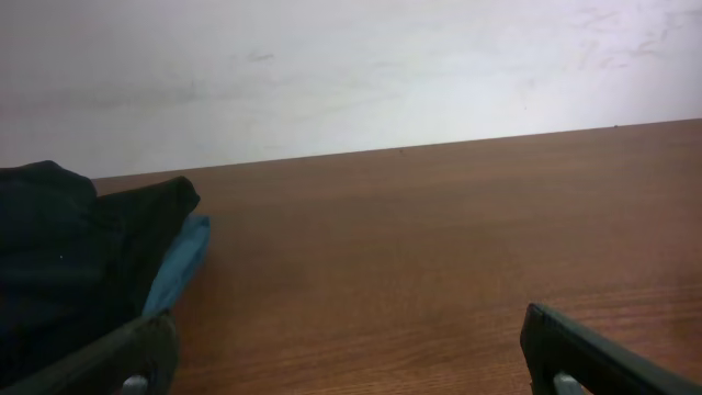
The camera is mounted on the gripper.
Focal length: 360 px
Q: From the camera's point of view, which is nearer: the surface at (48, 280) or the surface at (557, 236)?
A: The surface at (48, 280) is closest.
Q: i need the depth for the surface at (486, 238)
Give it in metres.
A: I'd estimate 0.399 m.
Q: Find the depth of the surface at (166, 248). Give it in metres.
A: I'd say 0.325 m.
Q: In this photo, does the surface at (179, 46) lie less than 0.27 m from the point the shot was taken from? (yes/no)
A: no
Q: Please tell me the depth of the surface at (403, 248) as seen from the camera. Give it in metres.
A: I'd estimate 0.389 m.
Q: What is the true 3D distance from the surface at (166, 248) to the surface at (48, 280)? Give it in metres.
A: The distance is about 0.156 m.
